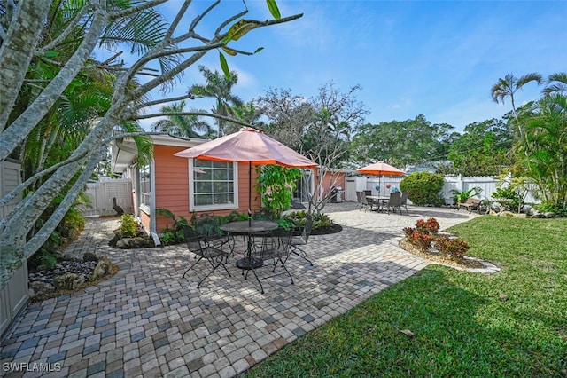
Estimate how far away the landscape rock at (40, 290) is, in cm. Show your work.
Opposite edges: (29, 291), (54, 286)
True size ≈ 35.8 cm
Size in pixels = √((54 − 29)² + (291 − 286)²) = 25 px
Focal length ≈ 230 px
Depth = focal length × true size / size in pixels = 230 × 35.8 / 25 = 329.4 cm
